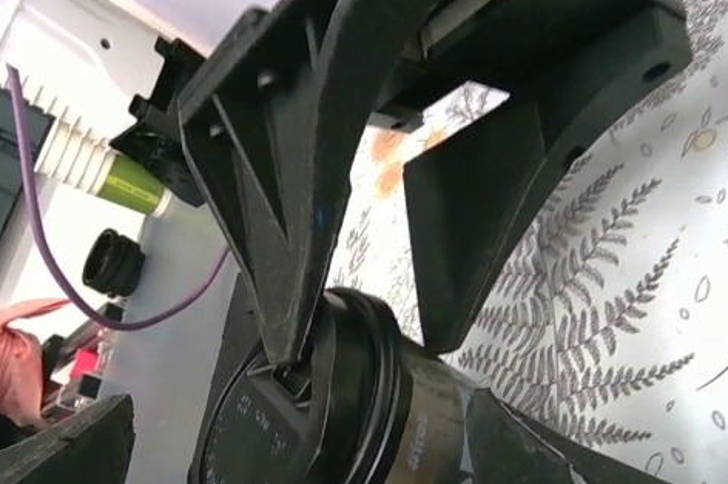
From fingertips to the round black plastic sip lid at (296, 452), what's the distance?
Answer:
The round black plastic sip lid at (296, 452) sits 0.019 metres from the gripper's fingertips.
